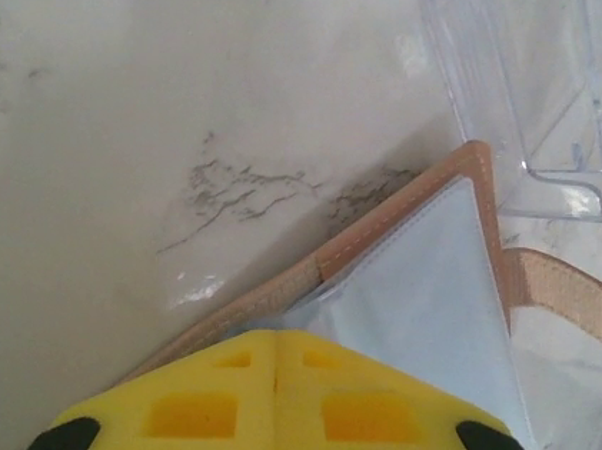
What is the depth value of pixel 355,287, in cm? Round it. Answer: 12 centimetres
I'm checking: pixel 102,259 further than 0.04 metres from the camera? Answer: yes
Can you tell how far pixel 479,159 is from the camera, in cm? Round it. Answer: 14 centimetres
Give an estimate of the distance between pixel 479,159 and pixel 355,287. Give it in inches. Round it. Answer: 2 inches
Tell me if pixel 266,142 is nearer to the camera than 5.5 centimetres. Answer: no
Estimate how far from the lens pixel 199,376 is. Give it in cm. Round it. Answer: 8 centimetres
